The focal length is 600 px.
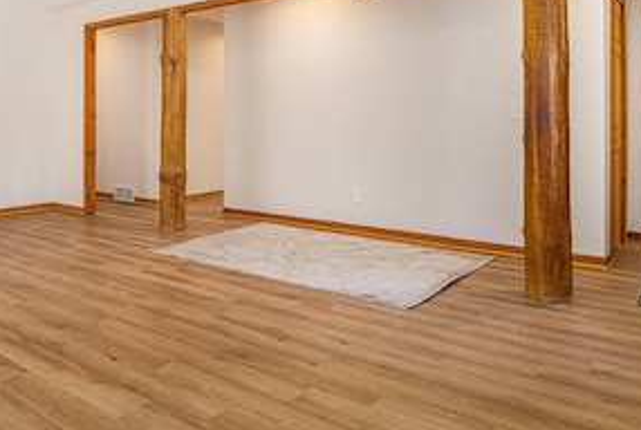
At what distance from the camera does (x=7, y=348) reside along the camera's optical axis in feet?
9.52

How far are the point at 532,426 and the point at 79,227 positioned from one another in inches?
190

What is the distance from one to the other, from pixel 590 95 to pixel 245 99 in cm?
339

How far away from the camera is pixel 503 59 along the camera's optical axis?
18.1 ft

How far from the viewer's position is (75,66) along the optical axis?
6774 mm

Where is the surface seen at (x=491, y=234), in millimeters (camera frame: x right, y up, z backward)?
(1356, -108, -5696)

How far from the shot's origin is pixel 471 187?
5.75m

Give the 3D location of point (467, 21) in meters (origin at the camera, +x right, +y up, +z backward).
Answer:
(1.24, 1.74, -5.62)

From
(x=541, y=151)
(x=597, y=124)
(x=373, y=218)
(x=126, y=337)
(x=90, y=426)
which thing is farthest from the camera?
(x=373, y=218)

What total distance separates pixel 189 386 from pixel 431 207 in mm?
3694

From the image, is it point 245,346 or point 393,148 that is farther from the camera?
point 393,148

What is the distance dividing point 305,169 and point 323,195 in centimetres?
35

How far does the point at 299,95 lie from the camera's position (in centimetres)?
658

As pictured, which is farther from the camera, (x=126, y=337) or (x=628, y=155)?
(x=628, y=155)

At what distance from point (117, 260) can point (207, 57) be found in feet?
15.6

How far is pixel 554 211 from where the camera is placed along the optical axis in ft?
14.2

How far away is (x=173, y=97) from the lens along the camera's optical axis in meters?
6.05

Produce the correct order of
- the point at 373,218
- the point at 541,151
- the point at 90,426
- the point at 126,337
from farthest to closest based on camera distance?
the point at 373,218
the point at 541,151
the point at 126,337
the point at 90,426

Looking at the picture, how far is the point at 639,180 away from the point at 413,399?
191 inches

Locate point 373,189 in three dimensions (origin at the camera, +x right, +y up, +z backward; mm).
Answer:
(452, 287, -6236)

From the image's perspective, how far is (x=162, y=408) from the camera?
2.48 m

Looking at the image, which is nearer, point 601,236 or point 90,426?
point 90,426

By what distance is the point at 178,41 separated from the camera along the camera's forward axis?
19.4ft
